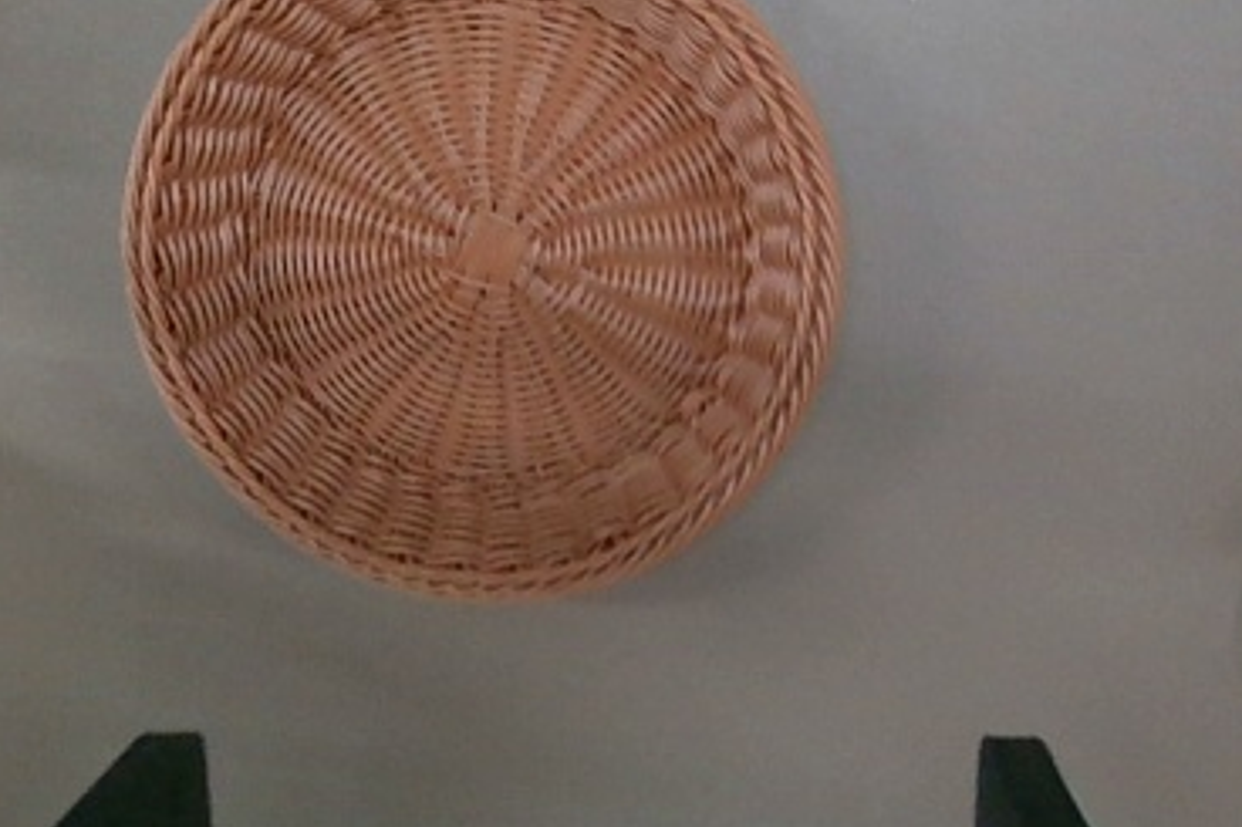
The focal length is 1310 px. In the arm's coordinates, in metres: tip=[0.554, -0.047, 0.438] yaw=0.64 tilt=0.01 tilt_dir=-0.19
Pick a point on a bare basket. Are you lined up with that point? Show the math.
Bare basket: at (480, 241)
Going straight down, the gripper lands at: (662, 293)
Offset right in the picture ≈ -0.079 m
Offset up in the picture ≈ 0.024 m
Picture right, in the arm's axes = (cos(yaw), sin(yaw)) = (cos(0.64), sin(0.64)) = (0.802, 0.597)
Picture up, in the arm's axes = (-sin(yaw), cos(yaw)) = (-0.597, 0.802)
Move = offset right × picture right + offset up × picture up = -0.079 × (0.802, 0.597) + 0.024 × (-0.597, 0.802) = (-0.078, -0.028) m
Target = tip + move = (0.554, -0.047) + (-0.078, -0.028) = (0.476, -0.075) m
Length of the move = √((-0.078)² + (-0.028)²) = 0.083 m
Lined up (within 0.02 m)? 0.083 ≥ 0.02, so no
